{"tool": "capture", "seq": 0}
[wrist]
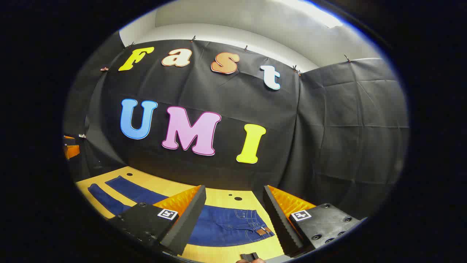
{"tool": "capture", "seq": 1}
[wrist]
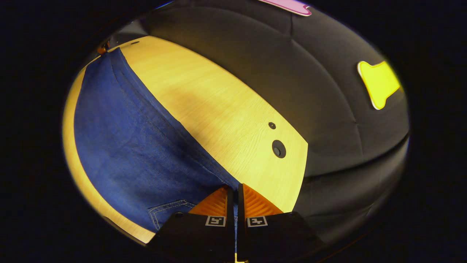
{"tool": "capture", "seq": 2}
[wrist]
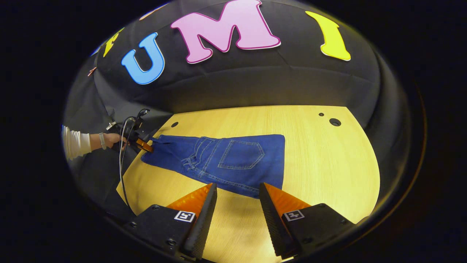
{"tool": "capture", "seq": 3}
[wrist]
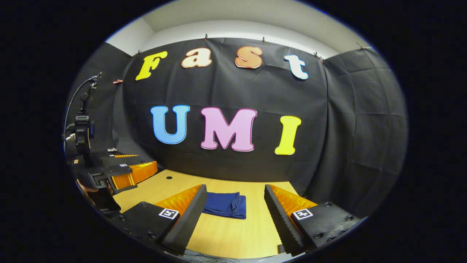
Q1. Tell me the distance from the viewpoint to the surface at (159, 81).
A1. Around 73.7 centimetres

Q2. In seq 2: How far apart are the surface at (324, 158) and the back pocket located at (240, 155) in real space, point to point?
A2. Around 27.5 centimetres

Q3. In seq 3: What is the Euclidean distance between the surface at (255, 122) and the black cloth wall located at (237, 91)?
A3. Around 27.2 centimetres

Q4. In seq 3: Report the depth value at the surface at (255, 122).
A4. Around 77.5 centimetres

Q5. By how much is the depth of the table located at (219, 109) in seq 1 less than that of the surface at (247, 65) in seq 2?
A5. 14.5 centimetres

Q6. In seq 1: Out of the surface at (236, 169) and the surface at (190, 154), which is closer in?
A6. The surface at (190, 154)

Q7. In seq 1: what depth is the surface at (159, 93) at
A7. Around 18.0 centimetres

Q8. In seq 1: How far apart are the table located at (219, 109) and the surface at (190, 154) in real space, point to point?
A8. Around 12.6 centimetres

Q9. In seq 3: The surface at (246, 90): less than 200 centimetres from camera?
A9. Yes

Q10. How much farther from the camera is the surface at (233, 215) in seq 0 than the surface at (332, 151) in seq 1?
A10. 15.0 centimetres

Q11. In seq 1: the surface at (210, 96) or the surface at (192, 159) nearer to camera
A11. The surface at (192, 159)

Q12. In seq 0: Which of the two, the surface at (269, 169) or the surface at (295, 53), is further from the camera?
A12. The surface at (295, 53)

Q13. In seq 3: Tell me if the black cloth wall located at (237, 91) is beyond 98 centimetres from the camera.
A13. No

